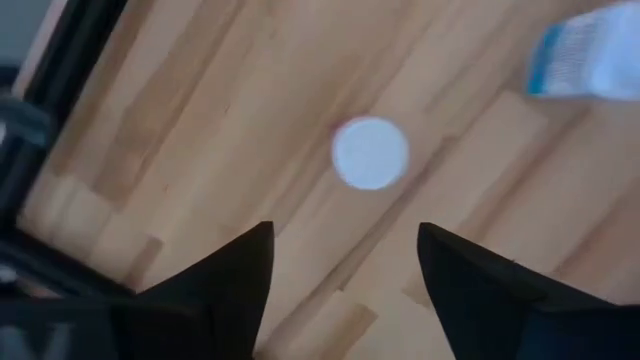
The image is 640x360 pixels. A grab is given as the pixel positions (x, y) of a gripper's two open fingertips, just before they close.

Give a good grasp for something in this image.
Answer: [[314, 146], [411, 147]]

